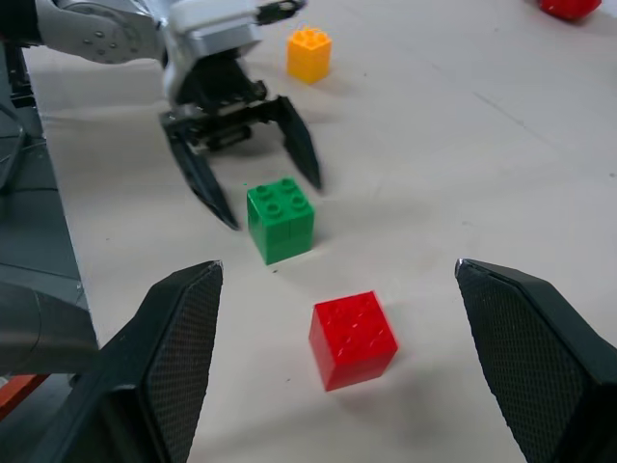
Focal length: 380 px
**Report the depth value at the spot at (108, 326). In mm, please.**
197 millimeters or so.

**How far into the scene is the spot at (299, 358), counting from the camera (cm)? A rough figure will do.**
Around 19 centimeters.

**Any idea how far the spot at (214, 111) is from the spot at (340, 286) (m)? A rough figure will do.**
That's roughly 0.13 meters.

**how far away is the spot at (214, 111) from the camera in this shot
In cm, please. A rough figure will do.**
About 23 centimeters from the camera.

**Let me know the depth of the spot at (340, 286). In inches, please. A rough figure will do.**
That's 9 inches.

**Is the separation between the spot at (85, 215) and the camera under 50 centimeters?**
Yes

